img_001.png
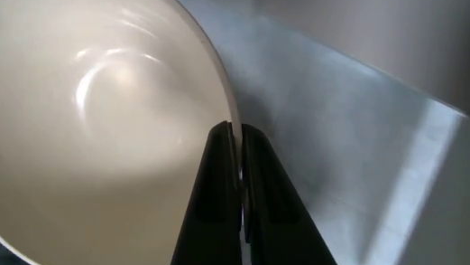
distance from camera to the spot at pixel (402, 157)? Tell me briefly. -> The depth is 24.3 inches.
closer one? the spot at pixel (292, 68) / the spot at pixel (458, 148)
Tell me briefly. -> The spot at pixel (458, 148), I think.
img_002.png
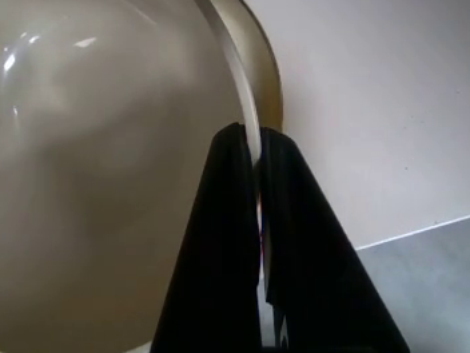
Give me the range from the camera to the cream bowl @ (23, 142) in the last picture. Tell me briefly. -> Close to 7.3 inches.
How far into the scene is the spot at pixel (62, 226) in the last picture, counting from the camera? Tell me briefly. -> Approximately 7.3 inches.
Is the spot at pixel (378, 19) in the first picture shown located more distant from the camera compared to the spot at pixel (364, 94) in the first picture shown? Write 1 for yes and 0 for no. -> 0
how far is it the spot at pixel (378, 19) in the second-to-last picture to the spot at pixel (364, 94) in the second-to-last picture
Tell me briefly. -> It comes to 6.7 inches.
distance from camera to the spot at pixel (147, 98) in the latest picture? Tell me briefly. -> 7.1 inches or so.
